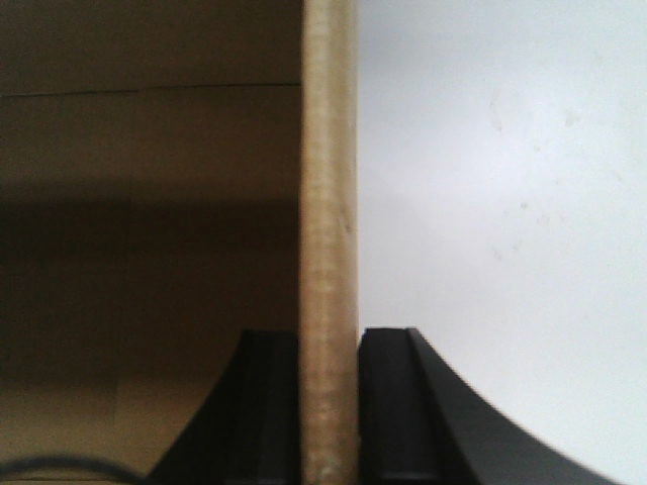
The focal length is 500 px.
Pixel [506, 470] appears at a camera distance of 6 cm.
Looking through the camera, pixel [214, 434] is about 8 cm away.
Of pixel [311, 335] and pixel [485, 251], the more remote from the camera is pixel [485, 251].
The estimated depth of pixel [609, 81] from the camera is 37 cm.
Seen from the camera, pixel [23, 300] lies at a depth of 34 cm.
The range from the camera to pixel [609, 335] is 33 cm.
